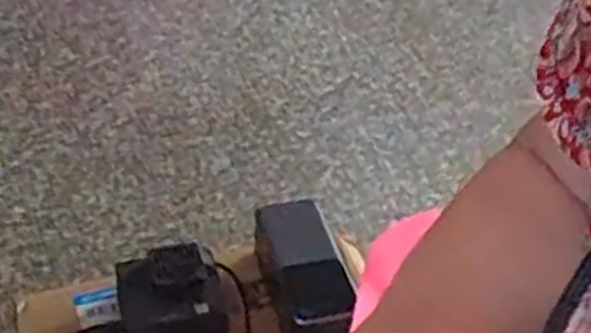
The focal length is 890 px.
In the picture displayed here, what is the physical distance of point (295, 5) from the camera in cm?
151.9

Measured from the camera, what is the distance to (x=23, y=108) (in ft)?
4.290

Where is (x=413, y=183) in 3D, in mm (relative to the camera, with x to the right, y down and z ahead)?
(160, 23, 1199)

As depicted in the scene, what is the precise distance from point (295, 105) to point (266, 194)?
0.194 m

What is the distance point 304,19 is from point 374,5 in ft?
0.476

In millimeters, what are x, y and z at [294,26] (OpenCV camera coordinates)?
(-2, -231, 1467)

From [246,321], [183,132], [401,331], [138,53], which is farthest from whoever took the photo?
[138,53]

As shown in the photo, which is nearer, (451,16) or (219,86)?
(219,86)

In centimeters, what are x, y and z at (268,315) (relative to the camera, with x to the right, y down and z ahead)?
(-2.1, 11.5, 69.0)

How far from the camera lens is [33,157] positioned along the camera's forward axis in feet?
4.073

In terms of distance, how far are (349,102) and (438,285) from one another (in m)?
1.020

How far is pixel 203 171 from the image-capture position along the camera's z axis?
3.947ft

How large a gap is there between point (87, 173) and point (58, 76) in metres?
0.222

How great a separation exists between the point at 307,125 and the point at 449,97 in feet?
0.760

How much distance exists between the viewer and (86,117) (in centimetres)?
130.5

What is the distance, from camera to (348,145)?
126.6 centimetres

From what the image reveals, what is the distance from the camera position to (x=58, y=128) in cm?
128.4

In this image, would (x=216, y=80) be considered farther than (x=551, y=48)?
Yes

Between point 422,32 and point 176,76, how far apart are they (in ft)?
1.426

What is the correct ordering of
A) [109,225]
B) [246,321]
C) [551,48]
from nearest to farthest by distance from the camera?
1. [551,48]
2. [246,321]
3. [109,225]

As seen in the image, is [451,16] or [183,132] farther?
[451,16]

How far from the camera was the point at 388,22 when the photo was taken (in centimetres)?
152.4

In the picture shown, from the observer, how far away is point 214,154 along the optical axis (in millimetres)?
1233
